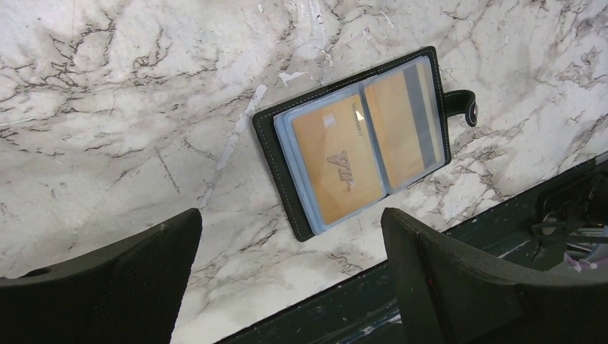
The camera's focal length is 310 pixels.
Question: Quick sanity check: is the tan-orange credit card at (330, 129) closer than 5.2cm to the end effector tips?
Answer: no

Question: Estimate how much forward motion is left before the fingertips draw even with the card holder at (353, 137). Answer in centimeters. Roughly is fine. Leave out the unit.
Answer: 8

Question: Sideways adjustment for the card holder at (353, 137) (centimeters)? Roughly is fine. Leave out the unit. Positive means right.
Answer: 4

